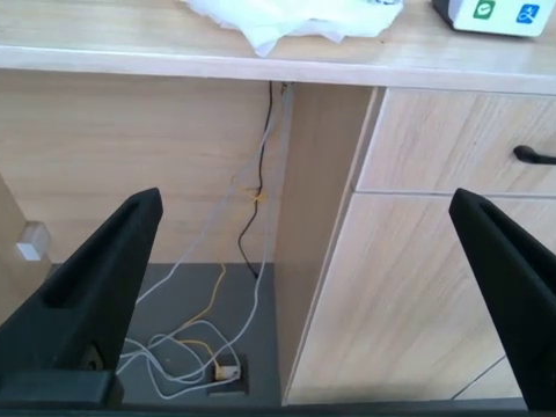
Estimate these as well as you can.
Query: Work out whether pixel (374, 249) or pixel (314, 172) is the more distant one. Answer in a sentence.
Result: Pixel (314, 172) is farther.
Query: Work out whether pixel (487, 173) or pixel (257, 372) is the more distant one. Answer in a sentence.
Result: Pixel (257, 372) is farther.
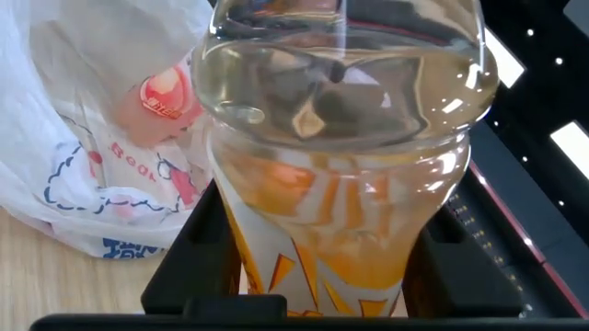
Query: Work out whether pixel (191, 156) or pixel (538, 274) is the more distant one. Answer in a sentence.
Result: Pixel (538, 274) is farther.
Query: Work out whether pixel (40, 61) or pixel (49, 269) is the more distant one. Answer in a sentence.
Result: Pixel (40, 61) is farther.
